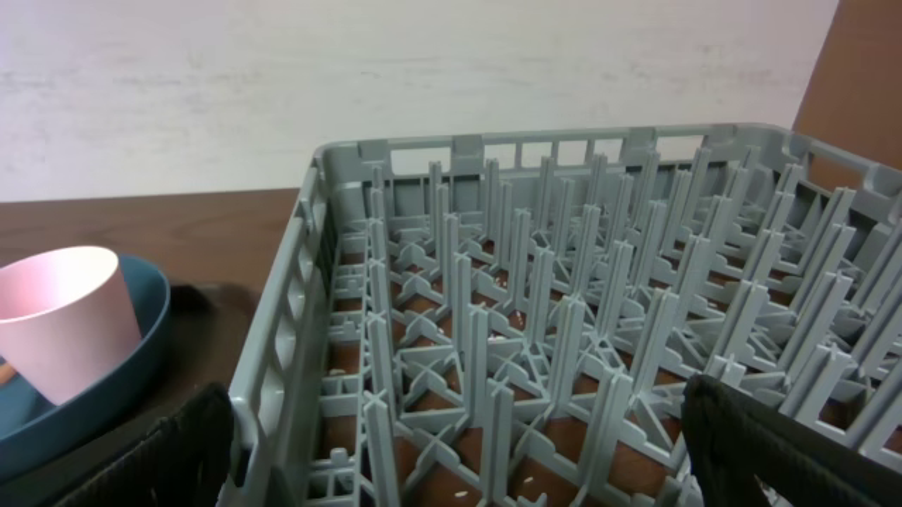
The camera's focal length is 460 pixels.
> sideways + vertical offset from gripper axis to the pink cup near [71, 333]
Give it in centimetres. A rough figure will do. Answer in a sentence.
The alignment correction needed for the pink cup near [71, 333] in the end effector's frame is 21 cm left and 8 cm down.
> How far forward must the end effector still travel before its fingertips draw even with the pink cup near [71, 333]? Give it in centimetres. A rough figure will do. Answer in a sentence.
The forward offset of the pink cup near [71, 333] from the gripper's fingertips along the tool axis is 14 cm.
